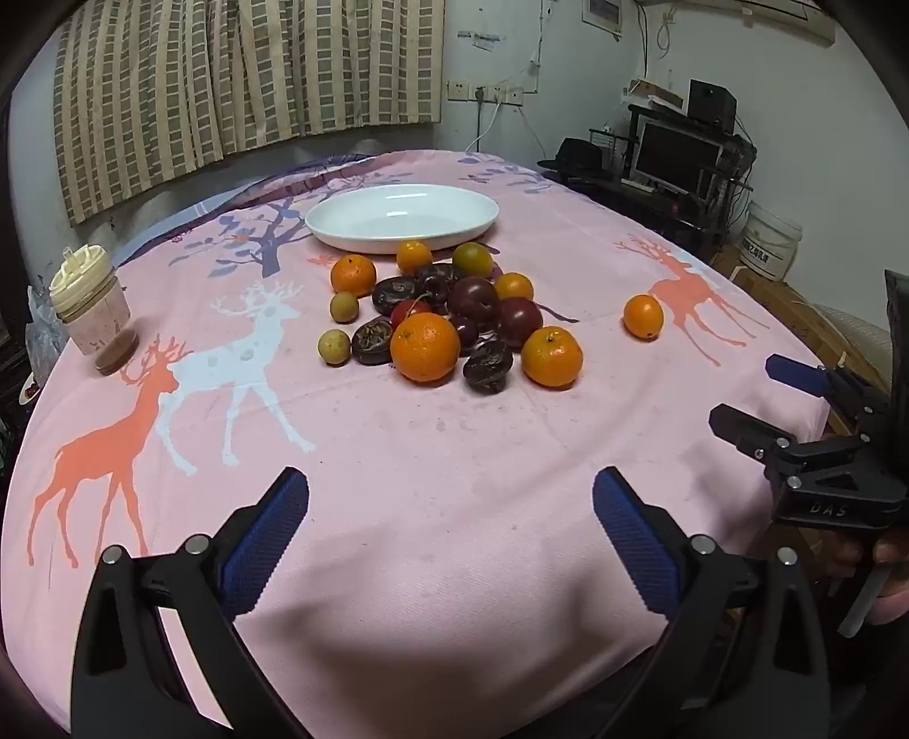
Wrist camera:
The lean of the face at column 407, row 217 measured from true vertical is 87°.
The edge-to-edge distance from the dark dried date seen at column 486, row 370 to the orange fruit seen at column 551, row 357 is 12 mm.
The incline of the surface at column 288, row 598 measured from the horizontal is 0°.
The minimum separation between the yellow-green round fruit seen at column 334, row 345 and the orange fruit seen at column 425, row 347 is 38 mm.
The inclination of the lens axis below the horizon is 43°.
